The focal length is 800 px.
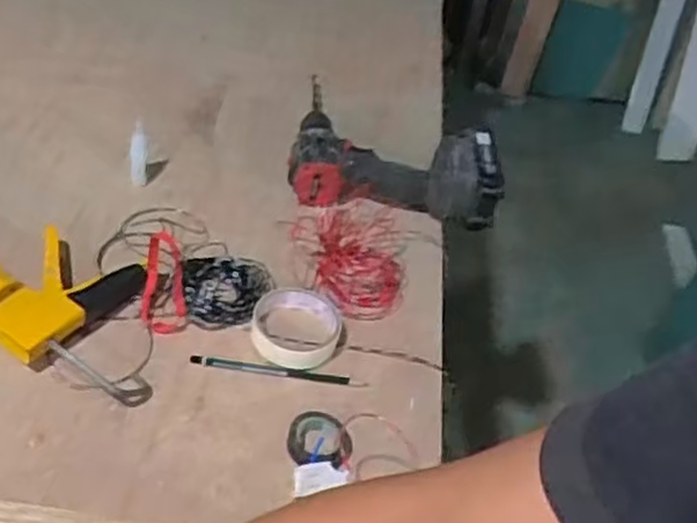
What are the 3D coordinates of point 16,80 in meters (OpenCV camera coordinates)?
(-0.452, -0.249, 1.046)

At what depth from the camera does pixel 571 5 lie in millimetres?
2228

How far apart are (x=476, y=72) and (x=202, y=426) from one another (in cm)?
191.8

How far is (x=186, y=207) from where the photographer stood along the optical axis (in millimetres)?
905

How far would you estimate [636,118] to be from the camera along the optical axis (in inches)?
100.97

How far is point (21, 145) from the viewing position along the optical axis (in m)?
0.934

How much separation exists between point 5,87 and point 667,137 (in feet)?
6.871

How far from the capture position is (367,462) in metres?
0.720

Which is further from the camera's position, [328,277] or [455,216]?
[455,216]

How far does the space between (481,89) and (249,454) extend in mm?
2039

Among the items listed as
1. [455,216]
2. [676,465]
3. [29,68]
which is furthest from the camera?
[29,68]

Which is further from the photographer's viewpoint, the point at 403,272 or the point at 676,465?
the point at 403,272

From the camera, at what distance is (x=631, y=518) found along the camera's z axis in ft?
0.989

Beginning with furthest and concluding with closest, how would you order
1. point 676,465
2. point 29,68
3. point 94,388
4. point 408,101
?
point 408,101
point 29,68
point 94,388
point 676,465

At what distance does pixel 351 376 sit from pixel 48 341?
0.948ft

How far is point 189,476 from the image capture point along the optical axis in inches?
26.53

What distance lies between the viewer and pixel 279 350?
2.530ft

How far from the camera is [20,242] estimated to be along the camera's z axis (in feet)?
2.768

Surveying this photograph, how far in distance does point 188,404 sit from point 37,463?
14.8 centimetres

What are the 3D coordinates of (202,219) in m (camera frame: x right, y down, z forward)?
(-0.167, -0.048, 0.897)

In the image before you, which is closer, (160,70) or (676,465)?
(676,465)

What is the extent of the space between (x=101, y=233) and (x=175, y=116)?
0.223 m

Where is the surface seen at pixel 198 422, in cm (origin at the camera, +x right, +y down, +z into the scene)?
(-13.7, 14.8, 71.5)
